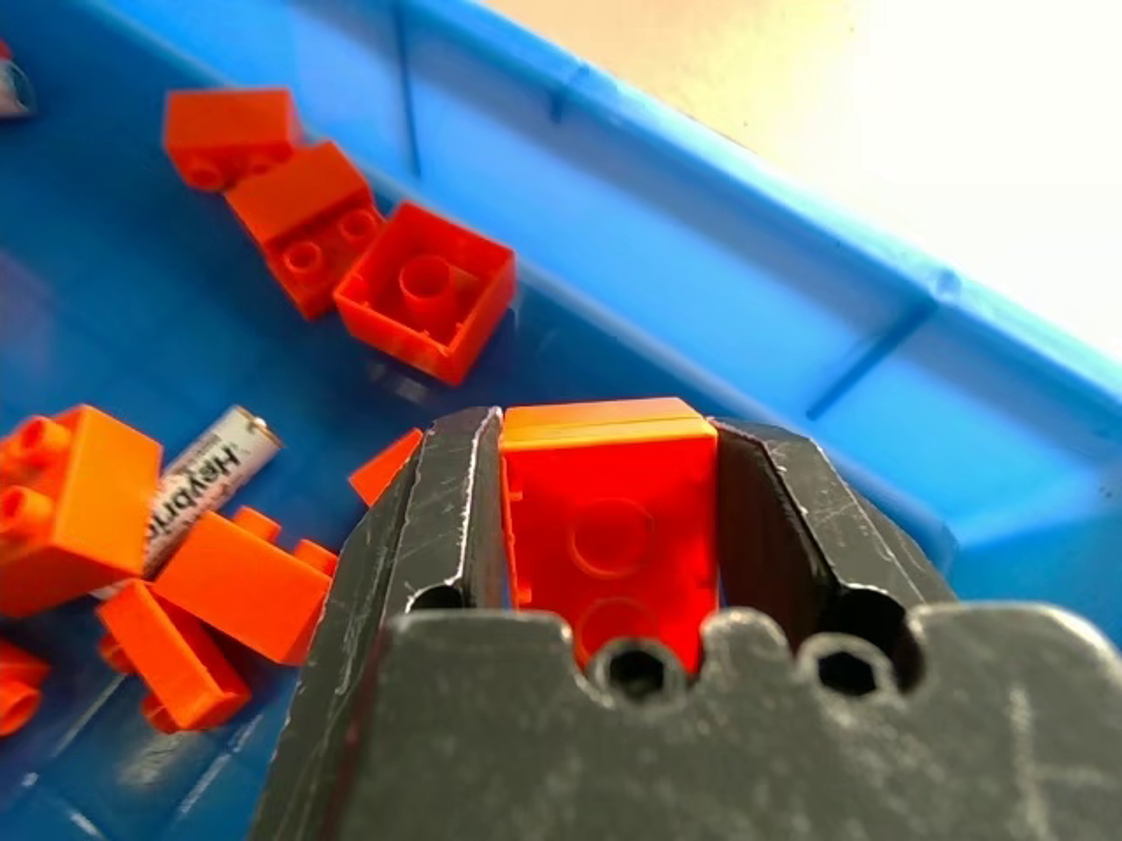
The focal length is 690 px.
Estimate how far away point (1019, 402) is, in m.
0.130
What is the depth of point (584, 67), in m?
0.135
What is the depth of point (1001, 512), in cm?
15.7
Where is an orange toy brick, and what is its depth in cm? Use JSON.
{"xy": [79, 472], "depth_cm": 13.1}
